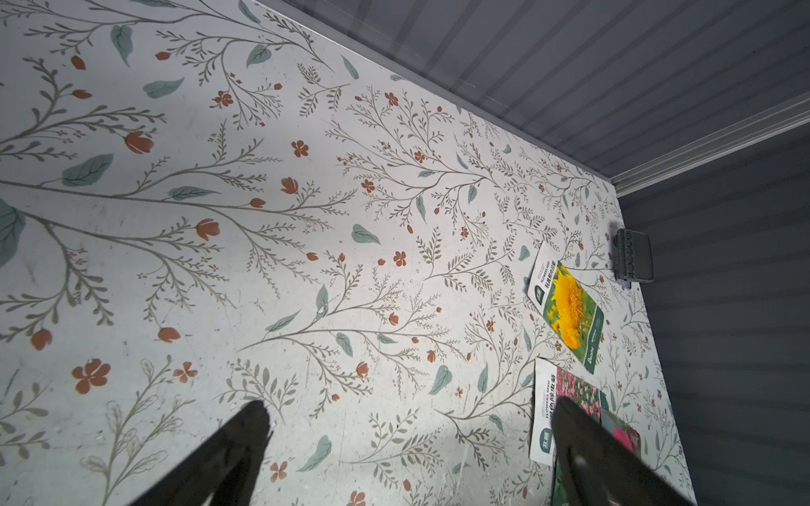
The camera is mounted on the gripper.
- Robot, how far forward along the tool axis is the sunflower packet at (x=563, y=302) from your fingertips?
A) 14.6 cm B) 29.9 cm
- B
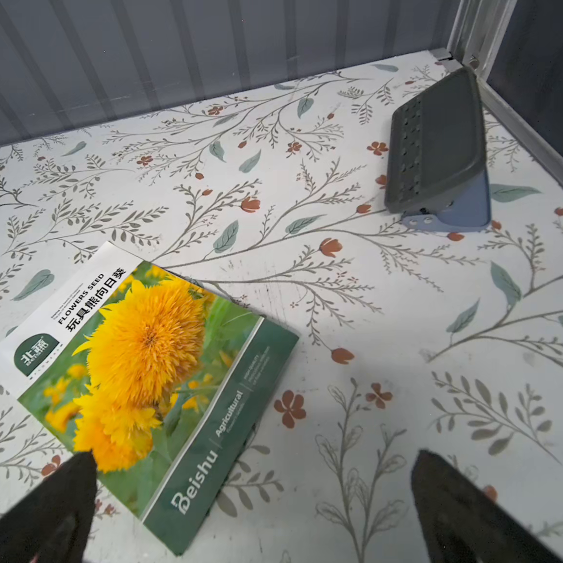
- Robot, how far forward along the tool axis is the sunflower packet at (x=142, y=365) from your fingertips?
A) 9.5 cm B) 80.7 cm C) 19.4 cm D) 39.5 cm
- A
